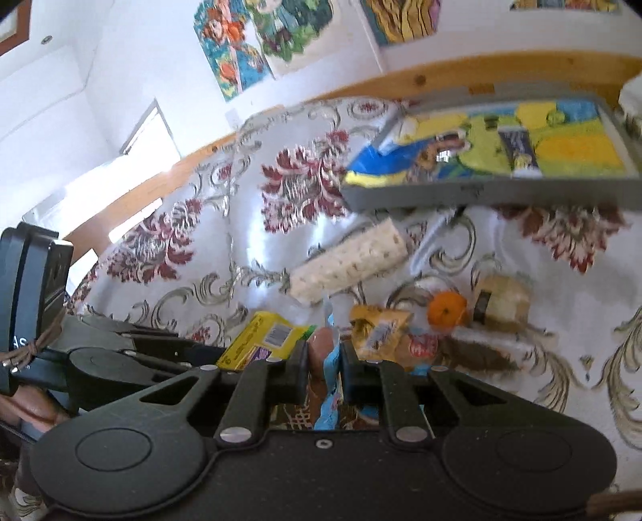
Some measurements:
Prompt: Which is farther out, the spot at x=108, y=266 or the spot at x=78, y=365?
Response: The spot at x=108, y=266 is farther.

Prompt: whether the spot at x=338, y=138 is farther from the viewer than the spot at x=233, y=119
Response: nope

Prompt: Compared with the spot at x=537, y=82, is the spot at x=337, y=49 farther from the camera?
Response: yep

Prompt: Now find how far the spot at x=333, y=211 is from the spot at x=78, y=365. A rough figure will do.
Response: 13 inches

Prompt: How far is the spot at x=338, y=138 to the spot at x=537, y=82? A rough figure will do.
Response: Best guess: 14 inches.

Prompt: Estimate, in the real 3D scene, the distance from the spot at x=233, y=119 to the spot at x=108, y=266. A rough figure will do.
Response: Just about 28 inches.

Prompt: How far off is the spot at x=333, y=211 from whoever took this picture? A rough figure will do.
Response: Roughly 15 inches.

